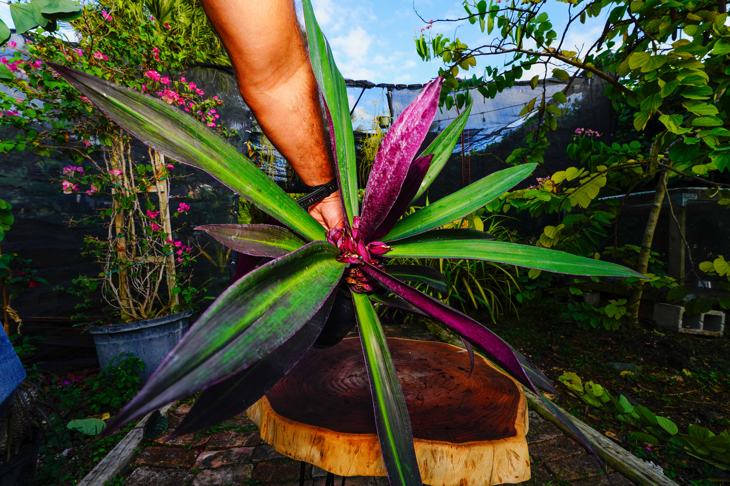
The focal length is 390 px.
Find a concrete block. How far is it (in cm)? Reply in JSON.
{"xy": [689, 321], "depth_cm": 186.5}
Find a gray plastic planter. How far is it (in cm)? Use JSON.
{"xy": [139, 340], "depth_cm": 175.1}
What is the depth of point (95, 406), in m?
1.533
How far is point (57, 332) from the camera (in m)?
1.948
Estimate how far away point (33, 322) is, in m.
1.902
